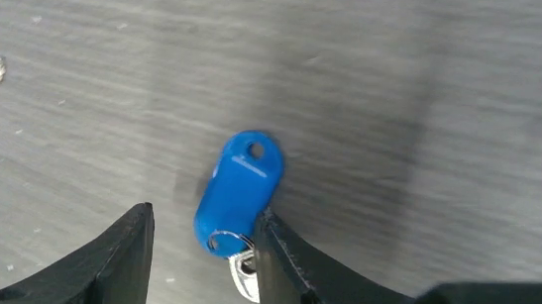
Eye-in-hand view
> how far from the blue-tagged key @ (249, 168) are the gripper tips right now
2.5 centimetres.
